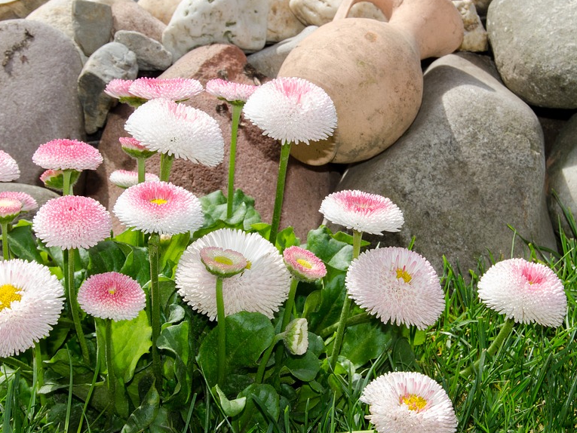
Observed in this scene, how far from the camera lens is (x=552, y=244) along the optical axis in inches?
117

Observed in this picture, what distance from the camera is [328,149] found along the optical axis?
2603 mm

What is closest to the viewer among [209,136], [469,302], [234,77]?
[209,136]

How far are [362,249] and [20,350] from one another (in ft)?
4.16

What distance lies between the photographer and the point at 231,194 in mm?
1931

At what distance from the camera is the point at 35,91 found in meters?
2.87

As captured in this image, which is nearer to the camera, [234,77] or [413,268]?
[413,268]

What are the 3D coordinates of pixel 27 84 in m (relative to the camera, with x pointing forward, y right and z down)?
(2.88, -0.98, -0.50)

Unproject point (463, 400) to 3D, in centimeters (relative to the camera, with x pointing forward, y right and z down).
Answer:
(205, 45, 47)

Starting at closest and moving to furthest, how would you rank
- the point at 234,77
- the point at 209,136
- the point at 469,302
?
1. the point at 209,136
2. the point at 469,302
3. the point at 234,77

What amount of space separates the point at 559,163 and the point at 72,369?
218 cm

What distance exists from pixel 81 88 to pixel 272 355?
4.80 feet

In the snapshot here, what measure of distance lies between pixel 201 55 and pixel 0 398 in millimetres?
1657

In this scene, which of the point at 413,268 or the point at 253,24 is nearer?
the point at 413,268

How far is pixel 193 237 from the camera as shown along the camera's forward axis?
1929 millimetres

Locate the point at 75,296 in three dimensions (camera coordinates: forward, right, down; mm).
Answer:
(1655, -454, 169)

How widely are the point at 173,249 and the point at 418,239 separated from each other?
1059 millimetres

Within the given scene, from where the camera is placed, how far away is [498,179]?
2.75 metres

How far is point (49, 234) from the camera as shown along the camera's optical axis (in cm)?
142

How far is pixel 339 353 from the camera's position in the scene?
1819 mm

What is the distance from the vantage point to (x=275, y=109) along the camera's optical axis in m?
1.64

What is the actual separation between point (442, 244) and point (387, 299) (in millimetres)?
1155

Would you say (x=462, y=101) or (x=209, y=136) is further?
(x=462, y=101)
